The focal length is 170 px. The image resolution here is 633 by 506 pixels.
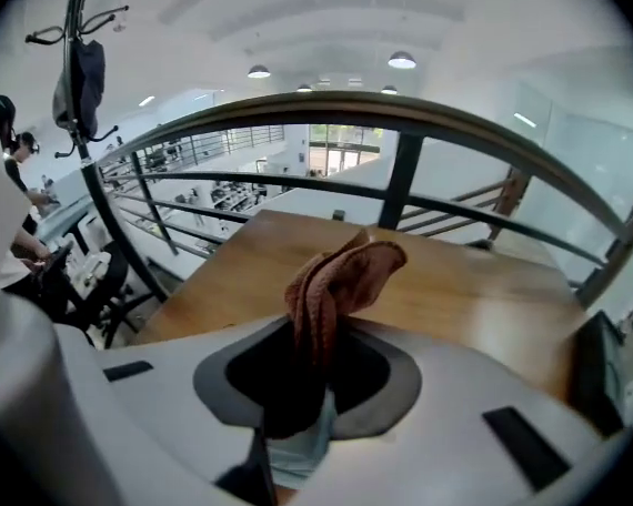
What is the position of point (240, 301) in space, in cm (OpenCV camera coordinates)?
(-11.3, 7.4, 23.7)

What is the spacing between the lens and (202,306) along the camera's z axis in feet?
0.731

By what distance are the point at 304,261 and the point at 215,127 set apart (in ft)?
1.644

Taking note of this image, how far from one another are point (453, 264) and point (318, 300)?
0.361m

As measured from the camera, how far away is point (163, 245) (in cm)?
120.0

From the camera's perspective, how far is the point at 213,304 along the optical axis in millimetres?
228

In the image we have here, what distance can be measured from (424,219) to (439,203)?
179.3cm

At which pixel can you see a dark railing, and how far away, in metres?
(397, 122), 0.284 metres

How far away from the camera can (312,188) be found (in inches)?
18.37

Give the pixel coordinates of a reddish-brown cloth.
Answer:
[348, 273]

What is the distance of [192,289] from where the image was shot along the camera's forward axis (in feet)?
0.797

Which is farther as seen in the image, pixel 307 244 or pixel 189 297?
pixel 307 244

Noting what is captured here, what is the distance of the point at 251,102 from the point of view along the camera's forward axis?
320mm

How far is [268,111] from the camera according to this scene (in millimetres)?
327

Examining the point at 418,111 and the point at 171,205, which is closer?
the point at 418,111

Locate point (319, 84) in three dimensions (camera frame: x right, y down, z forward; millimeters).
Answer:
(135, -5353, 3865)

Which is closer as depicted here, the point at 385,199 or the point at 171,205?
the point at 385,199

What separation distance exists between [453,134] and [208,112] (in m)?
0.676

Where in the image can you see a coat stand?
[70,32]

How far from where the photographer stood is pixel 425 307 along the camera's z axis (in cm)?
23.6
